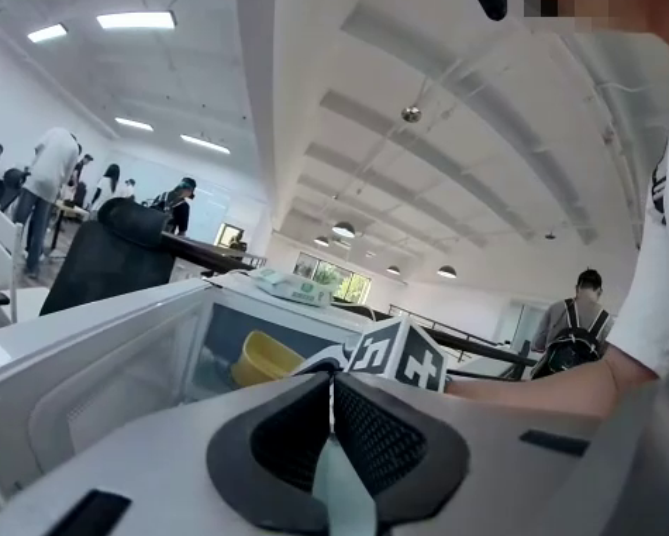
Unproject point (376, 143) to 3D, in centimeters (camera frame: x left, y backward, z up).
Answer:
(-77.5, -352.7, 227.8)

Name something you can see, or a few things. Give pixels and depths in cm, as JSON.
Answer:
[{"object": "container", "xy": [261, 358], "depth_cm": 33.9}]

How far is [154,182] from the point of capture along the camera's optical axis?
4137 millimetres

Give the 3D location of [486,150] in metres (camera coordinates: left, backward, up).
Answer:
(-2.391, -2.683, 1.847)

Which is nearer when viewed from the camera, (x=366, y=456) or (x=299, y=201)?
(x=366, y=456)

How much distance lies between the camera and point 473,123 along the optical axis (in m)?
2.33

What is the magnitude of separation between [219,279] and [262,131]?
6.459 ft

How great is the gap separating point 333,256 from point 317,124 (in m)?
3.54

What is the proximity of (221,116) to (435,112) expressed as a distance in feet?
13.67

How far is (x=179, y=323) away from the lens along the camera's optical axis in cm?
23.7

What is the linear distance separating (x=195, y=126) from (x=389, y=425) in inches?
239.97

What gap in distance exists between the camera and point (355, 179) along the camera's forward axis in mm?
4748

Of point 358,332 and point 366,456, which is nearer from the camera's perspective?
point 366,456

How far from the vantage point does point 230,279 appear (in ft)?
1.39

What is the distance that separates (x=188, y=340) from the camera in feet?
0.95

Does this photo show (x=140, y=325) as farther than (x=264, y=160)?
No

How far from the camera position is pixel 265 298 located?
1.261 feet

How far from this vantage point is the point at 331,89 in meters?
2.69
